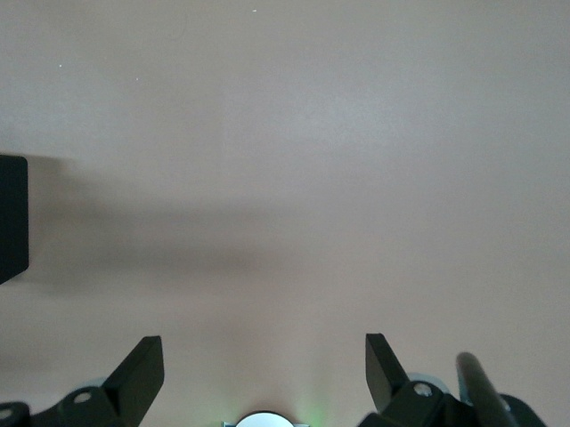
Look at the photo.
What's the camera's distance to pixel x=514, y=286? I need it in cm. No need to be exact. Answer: I'd estimate 68 cm.
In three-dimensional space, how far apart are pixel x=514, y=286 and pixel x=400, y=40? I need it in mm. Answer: I'd say 520 mm.
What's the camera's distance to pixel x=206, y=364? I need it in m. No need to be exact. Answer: Approximately 0.71 m.
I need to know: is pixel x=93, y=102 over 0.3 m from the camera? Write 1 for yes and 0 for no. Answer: 1
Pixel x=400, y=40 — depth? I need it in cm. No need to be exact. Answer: Depth: 60 cm.
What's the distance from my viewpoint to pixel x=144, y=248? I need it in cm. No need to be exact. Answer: Approximately 67 cm.
